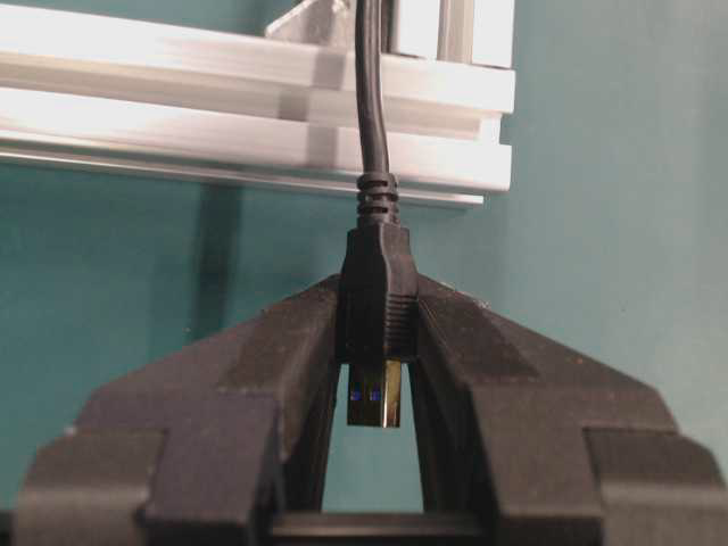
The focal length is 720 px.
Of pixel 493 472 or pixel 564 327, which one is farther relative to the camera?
pixel 564 327

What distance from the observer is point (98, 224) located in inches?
7.13

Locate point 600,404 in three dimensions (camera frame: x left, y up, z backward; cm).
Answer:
(-2.6, -1.4, -7.7)

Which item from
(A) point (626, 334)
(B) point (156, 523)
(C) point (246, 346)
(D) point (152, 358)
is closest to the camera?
(B) point (156, 523)

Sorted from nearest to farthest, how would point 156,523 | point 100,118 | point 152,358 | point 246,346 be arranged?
point 156,523
point 246,346
point 100,118
point 152,358

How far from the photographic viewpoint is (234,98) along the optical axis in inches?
6.71

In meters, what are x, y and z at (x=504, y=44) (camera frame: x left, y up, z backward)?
(-0.038, 0.056, -0.181)

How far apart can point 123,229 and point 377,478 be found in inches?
3.59

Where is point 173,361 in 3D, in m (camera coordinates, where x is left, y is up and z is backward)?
(0.022, -0.012, -0.091)

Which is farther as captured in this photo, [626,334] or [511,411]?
[626,334]

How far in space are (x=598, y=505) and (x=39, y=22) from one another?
0.153m

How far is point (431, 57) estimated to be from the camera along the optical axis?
182 millimetres

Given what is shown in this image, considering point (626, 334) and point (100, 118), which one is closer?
point (100, 118)

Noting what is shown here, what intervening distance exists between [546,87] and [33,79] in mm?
134

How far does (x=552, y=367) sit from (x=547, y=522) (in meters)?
0.027

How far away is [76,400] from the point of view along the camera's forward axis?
177 mm

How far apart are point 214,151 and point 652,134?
0.418 feet

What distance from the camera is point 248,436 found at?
72mm

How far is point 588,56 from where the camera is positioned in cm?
20.8

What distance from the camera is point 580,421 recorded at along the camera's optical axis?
0.244ft

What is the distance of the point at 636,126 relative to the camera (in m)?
0.209

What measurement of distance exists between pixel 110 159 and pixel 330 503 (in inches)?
4.00

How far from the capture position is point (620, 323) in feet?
0.666
